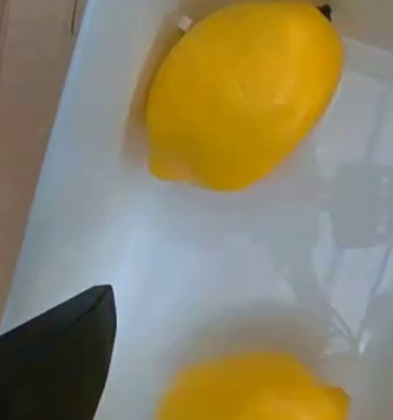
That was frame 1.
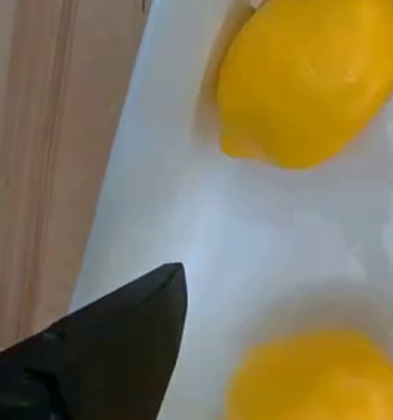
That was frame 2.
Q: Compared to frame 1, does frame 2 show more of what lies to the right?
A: no
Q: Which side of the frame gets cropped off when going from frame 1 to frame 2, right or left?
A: right
